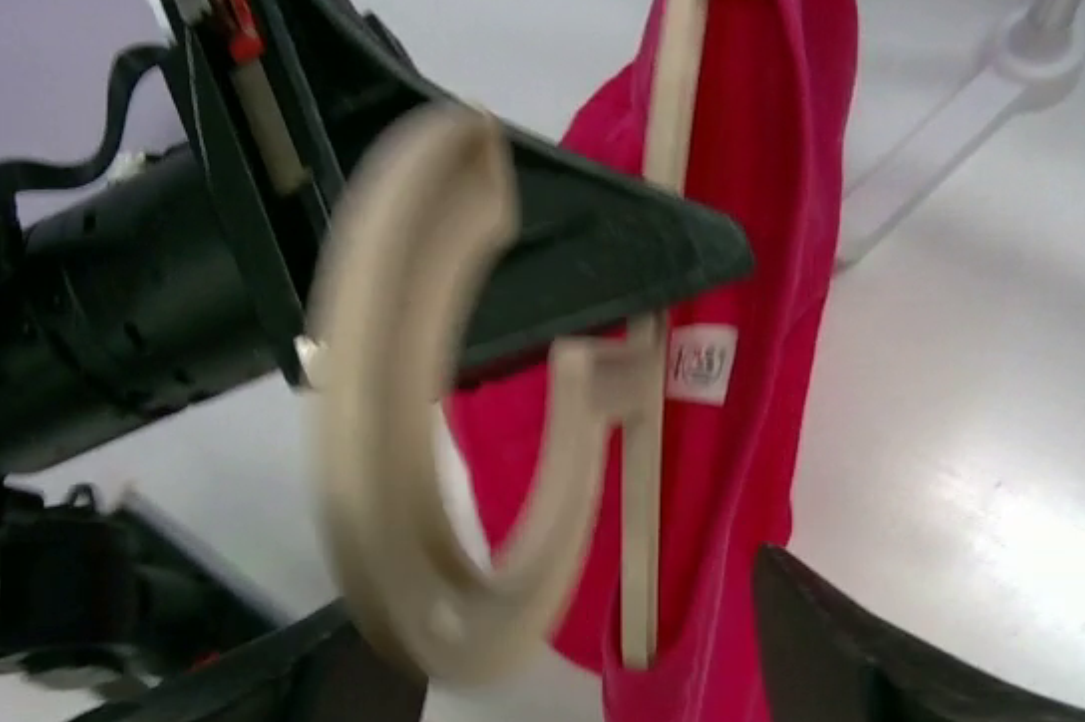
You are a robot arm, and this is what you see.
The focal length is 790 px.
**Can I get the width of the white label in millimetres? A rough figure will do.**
16 mm.

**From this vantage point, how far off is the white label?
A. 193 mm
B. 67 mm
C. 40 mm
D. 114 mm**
A. 193 mm

